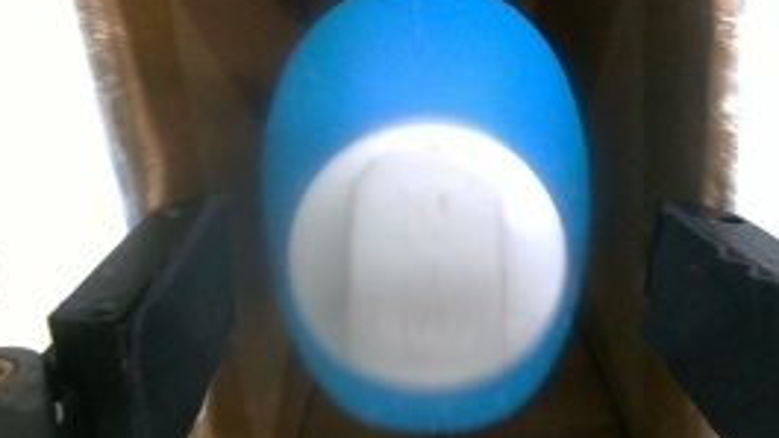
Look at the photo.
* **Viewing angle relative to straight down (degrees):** 20 deg
